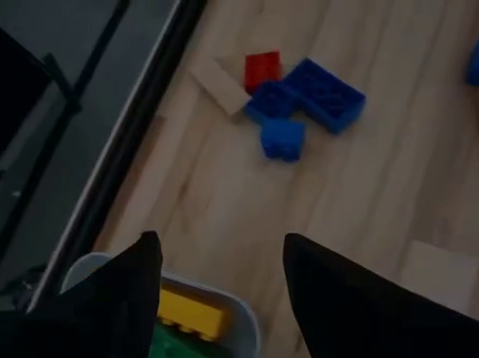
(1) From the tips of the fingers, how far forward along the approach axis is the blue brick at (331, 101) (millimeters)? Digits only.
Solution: 188
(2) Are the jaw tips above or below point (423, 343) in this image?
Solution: above
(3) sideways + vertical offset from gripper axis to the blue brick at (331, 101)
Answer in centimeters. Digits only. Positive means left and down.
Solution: [-9.9, -3.1]
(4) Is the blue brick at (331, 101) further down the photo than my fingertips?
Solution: no
